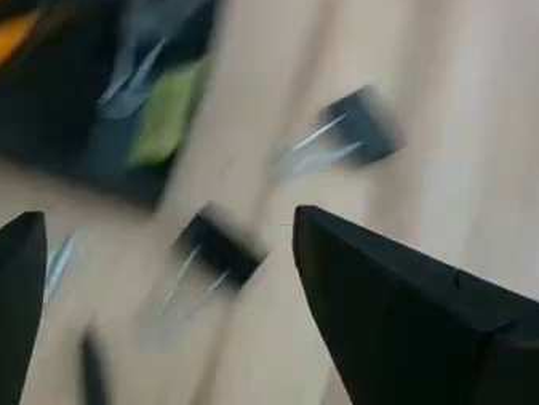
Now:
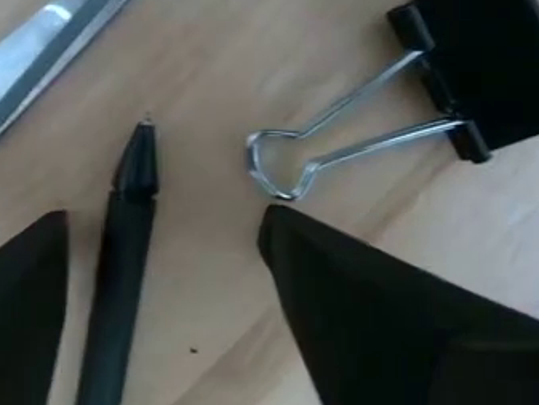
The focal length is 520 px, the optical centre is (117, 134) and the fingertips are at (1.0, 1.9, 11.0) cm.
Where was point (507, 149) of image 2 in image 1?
[253, 284]
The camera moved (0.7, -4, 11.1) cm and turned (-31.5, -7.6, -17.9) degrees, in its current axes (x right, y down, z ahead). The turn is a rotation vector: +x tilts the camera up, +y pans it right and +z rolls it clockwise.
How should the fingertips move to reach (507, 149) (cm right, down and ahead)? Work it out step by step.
Same point in image 1: (253, 284)
Lens distortion: small
Without the rotation = (253, 284) rotated by (31.5, 7.6, 17.9) degrees = (317, 42)
Shift in x = 317 − 507 = -190 px
Pixels from centre = 317 − 117 = 200 px
Depth = (focal length × move right − pixels from centre × move ahead) ÷ shift = (520 × 0.7 − 200 × 11.1) ÷ (-190) = (364 − 2220) ÷ (-190) = -1856 ÷ (-190) = 9.8 cm
Right of the camera = (x − centre x) × depth ÷ focal length = (507 − 117) × 9.8 ÷ 520 = 7.4 cm
Down from the camera = (y − centre y) × depth ÷ focal length = (149 − 134) × 9.8 ÷ 520 = 0.3 cm
Offset = (right, down, depth) − fingertips = (7.4, 0.3, 9.8) − (1.0, 1.9, 11.0) = (6.4, -1.6, -1.2) cm
If I closed now, would that point be between the fingertips? no
